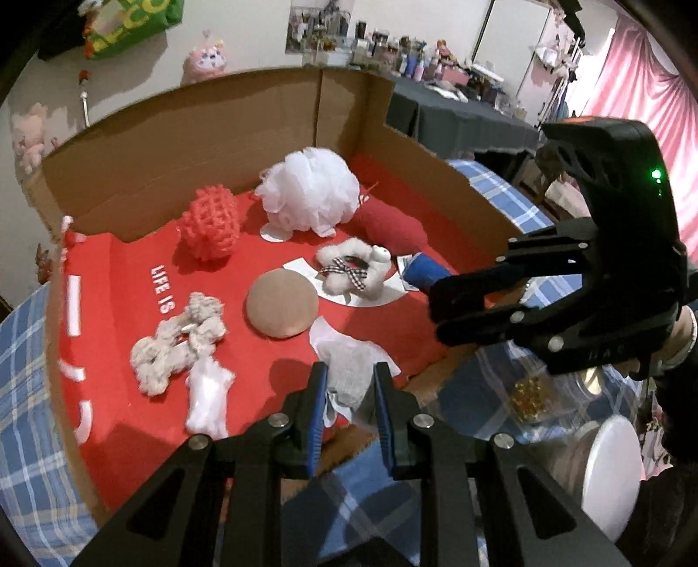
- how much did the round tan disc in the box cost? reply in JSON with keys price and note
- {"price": null, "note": "can't tell the price from a photo"}
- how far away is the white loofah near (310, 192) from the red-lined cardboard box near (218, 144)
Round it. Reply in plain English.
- Just about 4 inches.
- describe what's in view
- A black gripper reaches over an open cardboard box lined in red that holds soft items like a white mesh puff, a red textured ball and a tan disc, while another black gripper comes in from the right.
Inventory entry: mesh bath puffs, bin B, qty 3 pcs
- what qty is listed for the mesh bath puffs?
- 3 pcs
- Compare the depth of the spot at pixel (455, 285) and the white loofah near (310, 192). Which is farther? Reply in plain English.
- The white loofah near (310, 192), it's more distant.
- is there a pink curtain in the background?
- Yes, a pink curtain hangs at the right side of the photo.
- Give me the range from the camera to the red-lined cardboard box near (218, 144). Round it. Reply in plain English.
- It's about 8 inches away.
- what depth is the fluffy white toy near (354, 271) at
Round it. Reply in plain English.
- 8 inches.
